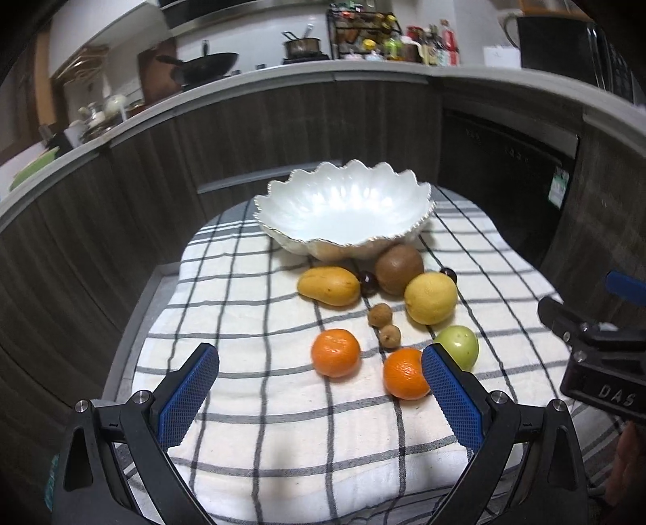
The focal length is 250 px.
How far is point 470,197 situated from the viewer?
0.693 metres

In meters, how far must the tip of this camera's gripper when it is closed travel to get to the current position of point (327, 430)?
0.109

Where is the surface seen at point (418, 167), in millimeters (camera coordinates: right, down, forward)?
(401, -433, 888)

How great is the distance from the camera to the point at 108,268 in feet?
2.356

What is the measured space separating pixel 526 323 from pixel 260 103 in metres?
0.912

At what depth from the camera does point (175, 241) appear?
1.004 metres

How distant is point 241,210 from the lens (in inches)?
20.12

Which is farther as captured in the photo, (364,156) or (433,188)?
(364,156)

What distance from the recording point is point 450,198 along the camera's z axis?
0.465 metres

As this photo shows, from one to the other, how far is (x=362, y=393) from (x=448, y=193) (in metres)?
0.471

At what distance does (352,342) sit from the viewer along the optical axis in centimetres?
21.2

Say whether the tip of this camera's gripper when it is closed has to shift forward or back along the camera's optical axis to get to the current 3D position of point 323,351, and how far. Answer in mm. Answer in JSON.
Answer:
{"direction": "forward", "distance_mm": 76}

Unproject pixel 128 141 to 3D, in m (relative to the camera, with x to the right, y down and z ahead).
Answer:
(-0.757, -0.526, 0.653)

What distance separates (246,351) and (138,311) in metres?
0.992

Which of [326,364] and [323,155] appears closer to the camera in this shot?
[326,364]

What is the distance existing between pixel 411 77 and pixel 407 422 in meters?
0.986

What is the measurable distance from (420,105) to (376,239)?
804 mm

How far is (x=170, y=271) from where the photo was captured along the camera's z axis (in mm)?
1119

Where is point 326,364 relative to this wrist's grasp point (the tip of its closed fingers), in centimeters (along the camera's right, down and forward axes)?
(0.6, 4.2, 7.2)

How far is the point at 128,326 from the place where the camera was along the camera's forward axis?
810 millimetres

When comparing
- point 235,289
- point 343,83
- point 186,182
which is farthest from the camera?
point 186,182

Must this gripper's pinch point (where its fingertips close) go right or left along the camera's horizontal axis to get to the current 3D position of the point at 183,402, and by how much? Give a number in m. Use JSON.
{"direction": "left", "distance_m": 0.049}

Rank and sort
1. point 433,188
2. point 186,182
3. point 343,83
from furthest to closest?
point 186,182, point 343,83, point 433,188

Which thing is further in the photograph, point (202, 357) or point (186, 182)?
point (186, 182)

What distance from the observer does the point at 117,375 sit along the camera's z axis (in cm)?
66.6

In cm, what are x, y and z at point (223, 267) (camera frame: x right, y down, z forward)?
(-15.1, -1.1, 36.8)

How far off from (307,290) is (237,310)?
94mm
